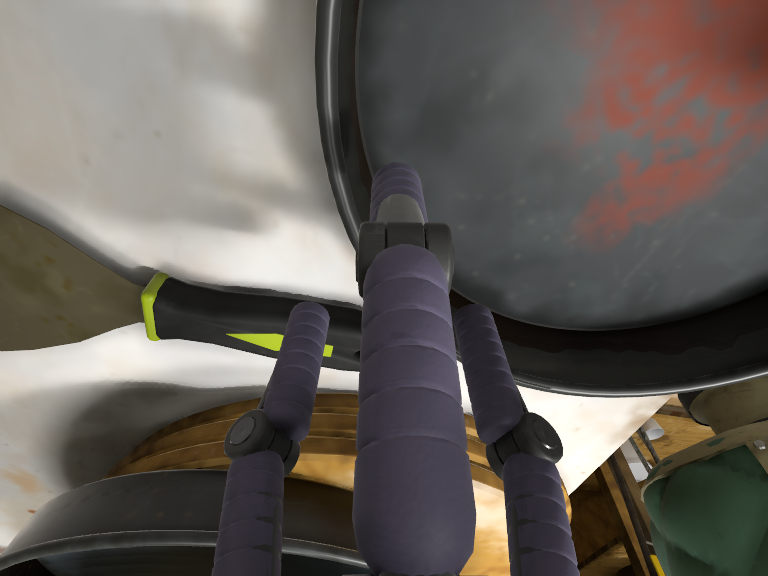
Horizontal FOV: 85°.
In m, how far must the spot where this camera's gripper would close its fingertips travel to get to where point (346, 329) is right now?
0.074

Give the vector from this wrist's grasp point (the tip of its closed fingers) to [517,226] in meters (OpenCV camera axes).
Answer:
(0.055, -0.030, 0.051)

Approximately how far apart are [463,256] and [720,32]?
115 millimetres

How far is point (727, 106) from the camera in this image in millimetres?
151

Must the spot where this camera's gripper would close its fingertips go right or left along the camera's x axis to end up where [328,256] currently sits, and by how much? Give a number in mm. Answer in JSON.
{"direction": "left", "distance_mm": 29}

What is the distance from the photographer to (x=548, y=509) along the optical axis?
0.305 ft

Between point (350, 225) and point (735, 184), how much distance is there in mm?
159

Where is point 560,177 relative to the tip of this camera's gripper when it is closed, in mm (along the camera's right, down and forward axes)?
(68, -48, 37)

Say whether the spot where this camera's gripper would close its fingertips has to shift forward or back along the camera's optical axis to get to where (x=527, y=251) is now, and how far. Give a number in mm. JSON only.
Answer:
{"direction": "forward", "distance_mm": 59}

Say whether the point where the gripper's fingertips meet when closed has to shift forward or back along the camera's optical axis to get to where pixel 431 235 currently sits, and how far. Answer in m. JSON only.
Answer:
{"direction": "back", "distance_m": 0.061}

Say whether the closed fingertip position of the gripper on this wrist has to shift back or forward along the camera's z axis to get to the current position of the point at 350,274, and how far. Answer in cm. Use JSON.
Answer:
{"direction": "forward", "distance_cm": 7.1}

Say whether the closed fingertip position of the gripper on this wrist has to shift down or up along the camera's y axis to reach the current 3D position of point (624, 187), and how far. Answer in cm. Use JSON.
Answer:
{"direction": "up", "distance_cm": 4.5}

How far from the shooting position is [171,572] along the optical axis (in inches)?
12.53

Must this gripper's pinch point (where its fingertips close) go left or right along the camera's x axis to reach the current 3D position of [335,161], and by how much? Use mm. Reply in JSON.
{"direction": "left", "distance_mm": 18}

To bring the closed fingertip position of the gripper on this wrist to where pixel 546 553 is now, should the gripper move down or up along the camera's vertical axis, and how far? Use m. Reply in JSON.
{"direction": "down", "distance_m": 0.051}

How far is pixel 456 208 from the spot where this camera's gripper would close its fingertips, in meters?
0.065

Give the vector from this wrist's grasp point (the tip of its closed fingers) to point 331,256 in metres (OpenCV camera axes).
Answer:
(-0.028, -0.018, 0.065)

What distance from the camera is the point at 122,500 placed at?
0.214 metres

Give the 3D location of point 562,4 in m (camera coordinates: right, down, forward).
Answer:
(0.057, -0.090, 0.132)

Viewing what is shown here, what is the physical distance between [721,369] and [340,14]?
21.8 centimetres
